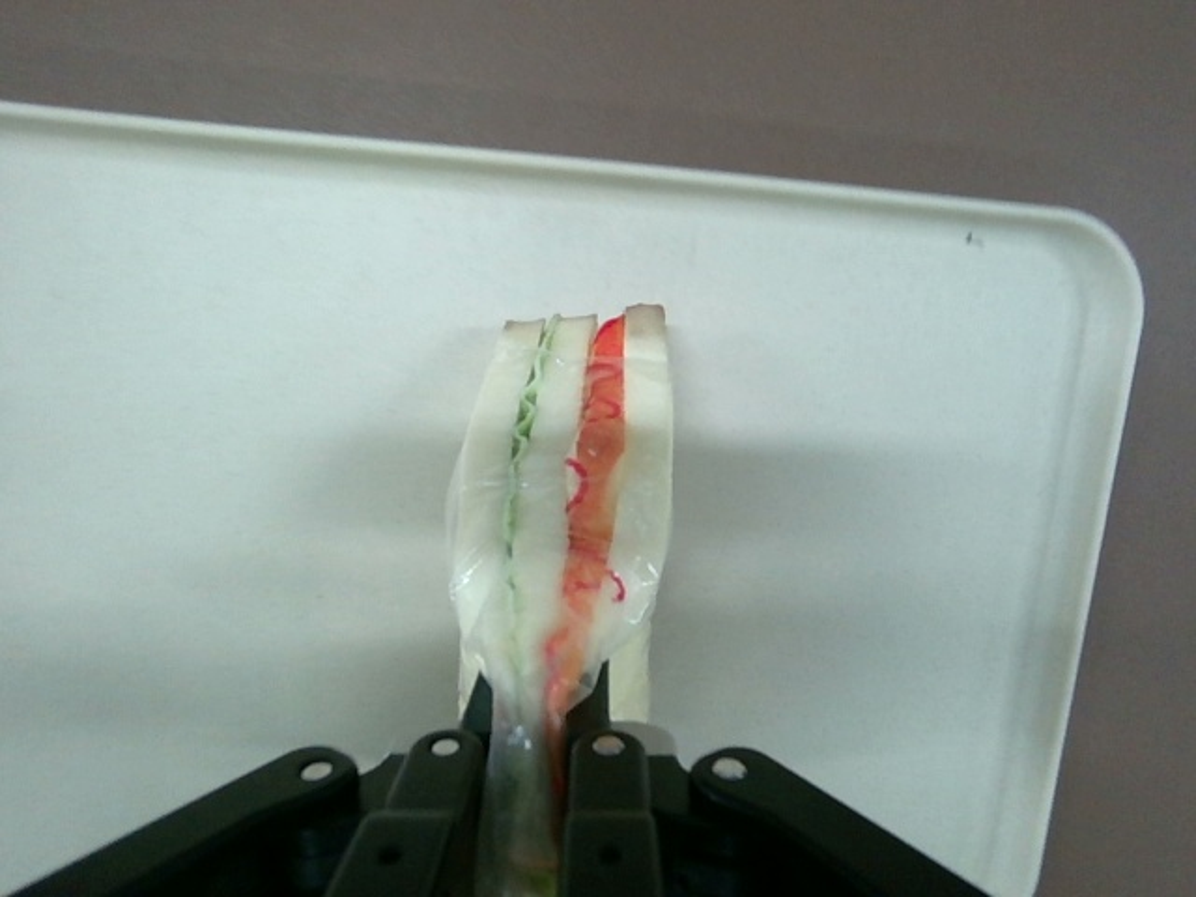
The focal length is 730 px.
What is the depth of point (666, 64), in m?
0.21
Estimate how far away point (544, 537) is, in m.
0.14
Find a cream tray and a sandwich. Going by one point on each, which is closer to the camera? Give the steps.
Cream tray: at (227, 376), depth ≈ 21.5 cm
Sandwich: at (561, 526), depth ≈ 14.3 cm
Comparison: 14.3 < 21.5
Closer to the camera: sandwich
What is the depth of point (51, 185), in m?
0.20
